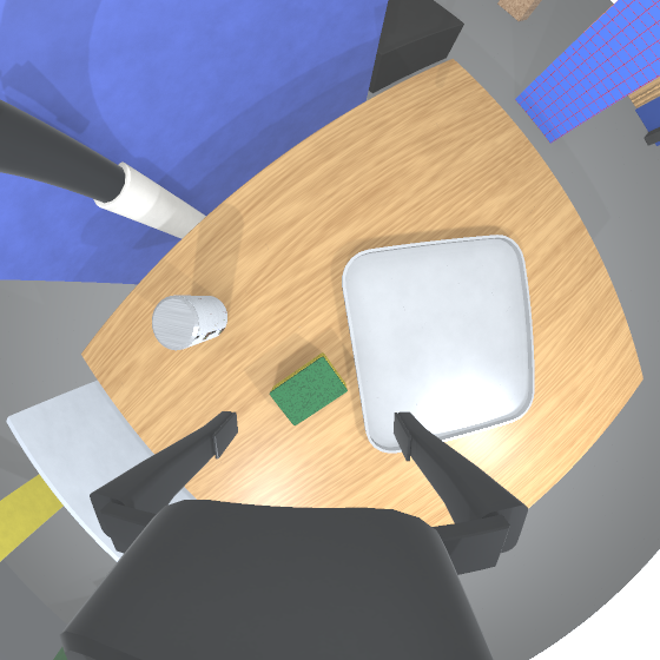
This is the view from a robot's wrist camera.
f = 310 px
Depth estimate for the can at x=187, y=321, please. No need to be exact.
34cm.
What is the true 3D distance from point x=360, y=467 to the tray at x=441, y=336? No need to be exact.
25cm.
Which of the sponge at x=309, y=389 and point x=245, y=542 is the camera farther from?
The sponge at x=309, y=389.
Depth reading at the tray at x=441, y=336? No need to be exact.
47cm.
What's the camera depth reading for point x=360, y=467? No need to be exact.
49cm.
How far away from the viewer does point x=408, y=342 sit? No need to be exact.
47cm.
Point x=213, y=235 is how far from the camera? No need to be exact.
45cm.
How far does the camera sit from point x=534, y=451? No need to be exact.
50cm.
